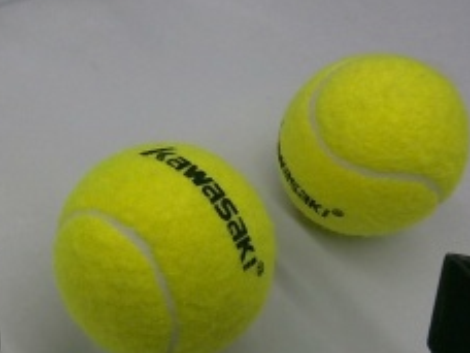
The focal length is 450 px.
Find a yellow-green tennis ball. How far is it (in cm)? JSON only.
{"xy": [374, 139], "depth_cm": 14.0}
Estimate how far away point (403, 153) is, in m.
0.139
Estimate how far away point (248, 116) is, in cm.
22.3
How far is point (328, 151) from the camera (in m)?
0.148
